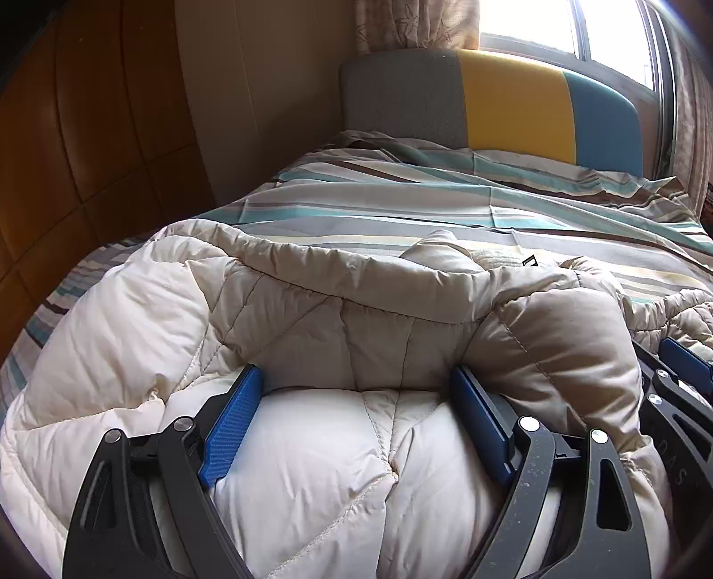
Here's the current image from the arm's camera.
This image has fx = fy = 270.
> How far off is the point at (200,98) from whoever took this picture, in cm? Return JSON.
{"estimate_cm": 103.8}
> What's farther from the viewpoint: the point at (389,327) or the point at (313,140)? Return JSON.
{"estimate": "point at (313,140)"}
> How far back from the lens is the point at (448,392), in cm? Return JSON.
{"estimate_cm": 11.1}
